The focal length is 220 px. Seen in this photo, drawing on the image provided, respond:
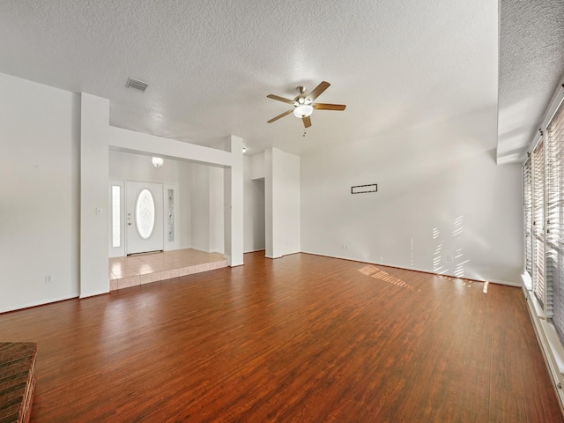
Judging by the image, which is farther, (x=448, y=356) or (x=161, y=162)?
(x=161, y=162)

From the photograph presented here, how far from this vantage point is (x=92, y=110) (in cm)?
342

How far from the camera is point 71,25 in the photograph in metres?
2.13

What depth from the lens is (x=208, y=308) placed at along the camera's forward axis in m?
2.99

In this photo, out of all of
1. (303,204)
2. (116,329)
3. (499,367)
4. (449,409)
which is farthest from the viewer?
(303,204)

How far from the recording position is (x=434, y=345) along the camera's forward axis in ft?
7.06

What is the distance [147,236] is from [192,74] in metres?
4.80

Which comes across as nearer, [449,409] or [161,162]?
[449,409]

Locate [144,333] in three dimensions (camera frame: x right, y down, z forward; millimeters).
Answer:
(-1468, 1299, 2387)

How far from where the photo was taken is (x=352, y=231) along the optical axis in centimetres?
583

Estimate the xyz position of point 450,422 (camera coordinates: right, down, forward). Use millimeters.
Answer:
(1029, 1287, 1367)

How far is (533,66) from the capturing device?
1515mm

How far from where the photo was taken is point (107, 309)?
298 cm

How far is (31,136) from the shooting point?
10.2 feet

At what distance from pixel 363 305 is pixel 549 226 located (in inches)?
81.5

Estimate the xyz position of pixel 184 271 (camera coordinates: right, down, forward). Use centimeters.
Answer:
(-202, 125, 464)

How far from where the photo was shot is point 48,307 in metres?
3.02

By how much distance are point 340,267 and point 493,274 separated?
2669 millimetres

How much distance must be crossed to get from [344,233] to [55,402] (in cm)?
556

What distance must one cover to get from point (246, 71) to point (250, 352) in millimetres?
3163

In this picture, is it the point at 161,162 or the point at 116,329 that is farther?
the point at 161,162

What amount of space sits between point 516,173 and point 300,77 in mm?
3952

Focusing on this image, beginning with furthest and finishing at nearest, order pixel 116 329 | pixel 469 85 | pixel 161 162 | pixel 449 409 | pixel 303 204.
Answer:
pixel 303 204, pixel 161 162, pixel 469 85, pixel 116 329, pixel 449 409
